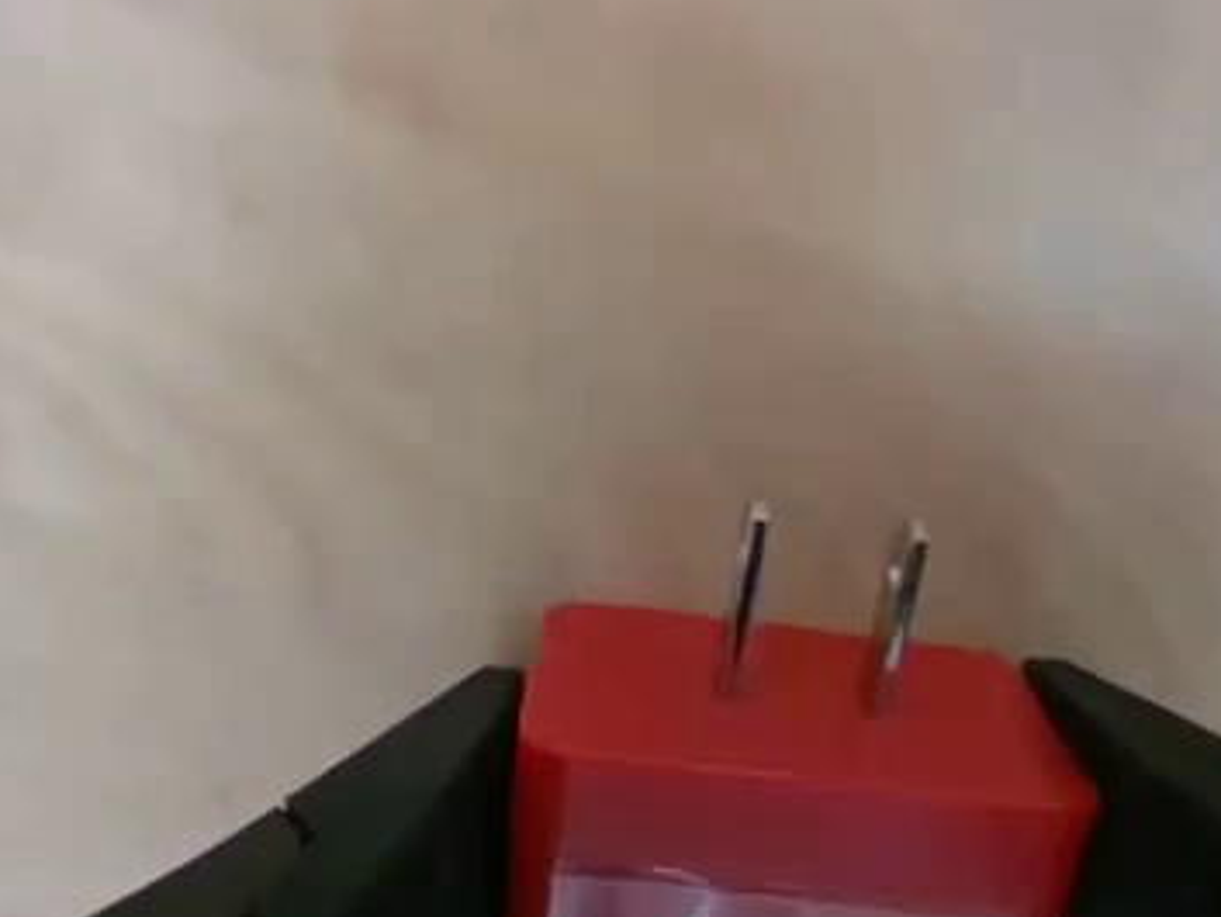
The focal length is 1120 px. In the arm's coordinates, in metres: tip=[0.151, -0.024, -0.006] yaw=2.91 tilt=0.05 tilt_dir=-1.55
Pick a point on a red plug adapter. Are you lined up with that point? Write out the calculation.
Red plug adapter: pixel (800, 859)
Going straight down, the gripper lands at: (766, 709)
Offset right in the image ≈ 0.000 m
Offset up in the image ≈ 0.000 m
Image right, in the arm's axes = (cos(yaw), sin(yaw)) = (cos(2.91), sin(2.91)) = (-0.973, 0.230)
Image up, in the arm's axes = (-sin(yaw), cos(yaw)) = (-0.230, -0.973)
Move = offset right × image right + offset up × image up = 0.000 × (-0.973, 0.230) + 0.000 × (-0.230, -0.973) = (0.000, 0.000) m
Goal = tip + move = (0.151, -0.024) + (0.000, 0.000) = (0.151, -0.024) m
Length of the move = √(0.000² + 0.000²) = 0.000 m
Lined up (within 0.02 m)? 0.000 < 0.02, so yes
